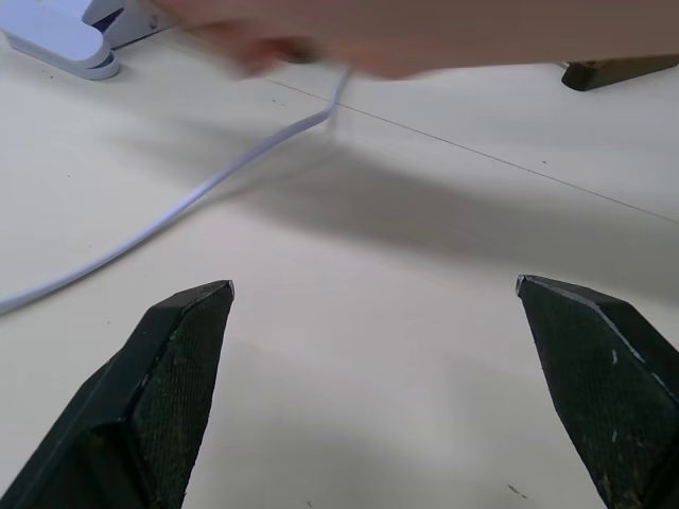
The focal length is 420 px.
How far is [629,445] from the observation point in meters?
0.064

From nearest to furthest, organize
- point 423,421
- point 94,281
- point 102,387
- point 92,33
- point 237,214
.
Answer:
point 102,387, point 423,421, point 94,281, point 237,214, point 92,33

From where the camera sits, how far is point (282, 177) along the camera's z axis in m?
0.214

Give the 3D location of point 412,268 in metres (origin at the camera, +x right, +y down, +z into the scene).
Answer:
(0.035, 0.007, 0.190)

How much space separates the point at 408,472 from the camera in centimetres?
11.8

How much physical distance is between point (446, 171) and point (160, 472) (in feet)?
0.722

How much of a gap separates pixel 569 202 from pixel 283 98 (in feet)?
0.606

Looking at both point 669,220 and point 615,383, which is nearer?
point 615,383

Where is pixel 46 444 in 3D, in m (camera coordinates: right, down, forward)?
(-0.039, 0.026, 0.056)

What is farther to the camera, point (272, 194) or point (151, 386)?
point (272, 194)

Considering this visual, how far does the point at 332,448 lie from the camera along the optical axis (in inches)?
4.59

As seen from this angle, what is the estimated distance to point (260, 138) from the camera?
0.230 m

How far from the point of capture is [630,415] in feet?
0.210

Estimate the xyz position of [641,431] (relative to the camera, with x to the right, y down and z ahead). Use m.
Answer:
(0.046, 0.027, 0.062)

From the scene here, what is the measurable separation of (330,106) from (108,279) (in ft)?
0.524

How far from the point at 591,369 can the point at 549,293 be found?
0.020 metres

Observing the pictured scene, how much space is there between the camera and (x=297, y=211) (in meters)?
0.202

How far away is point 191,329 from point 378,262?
0.122 metres

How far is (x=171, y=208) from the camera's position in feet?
0.599

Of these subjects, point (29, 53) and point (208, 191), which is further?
point (29, 53)

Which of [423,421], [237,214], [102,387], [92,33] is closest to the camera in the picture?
[102,387]

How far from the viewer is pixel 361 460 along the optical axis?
0.117 m

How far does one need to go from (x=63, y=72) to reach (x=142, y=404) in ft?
0.859
